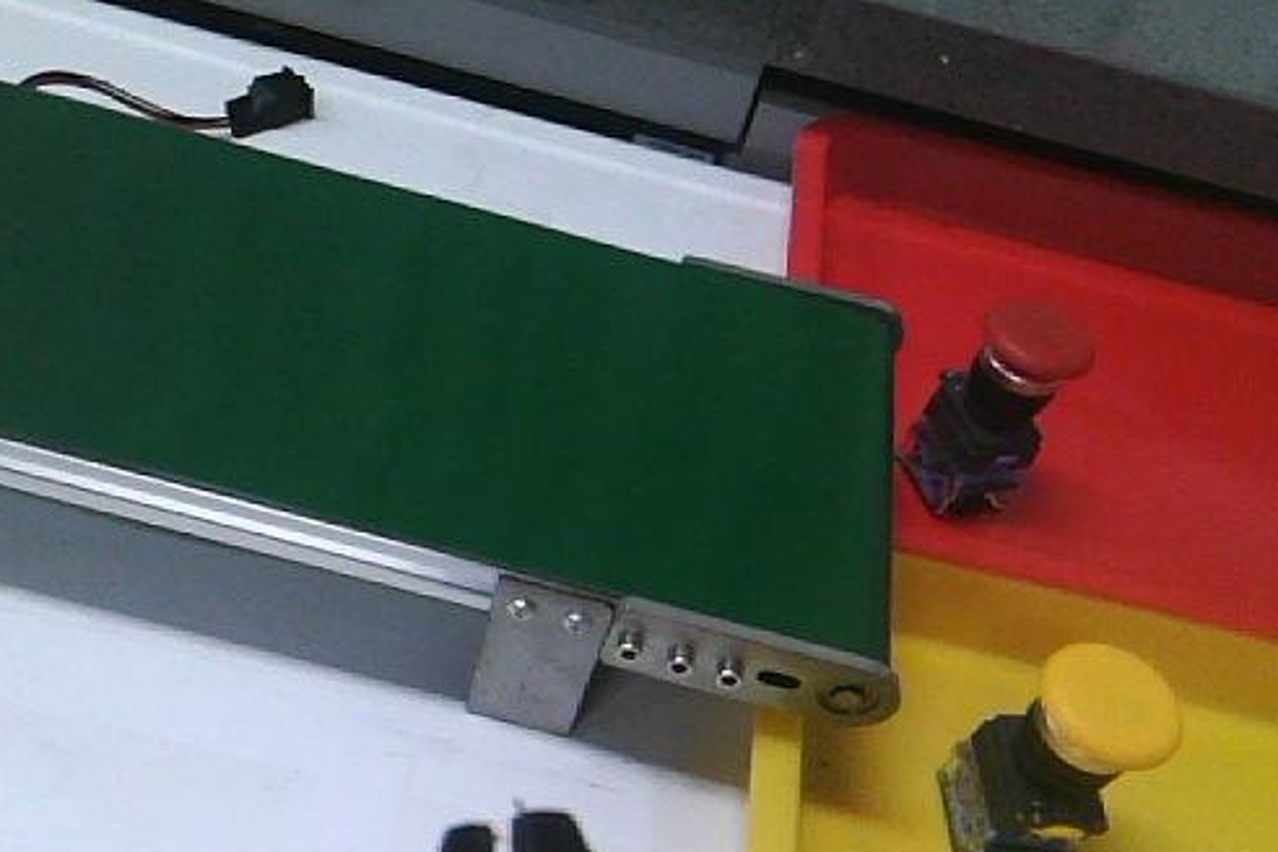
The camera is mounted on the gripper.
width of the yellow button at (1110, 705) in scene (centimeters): 3.5
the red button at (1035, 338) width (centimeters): 3.7
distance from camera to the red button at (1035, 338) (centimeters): 42.5
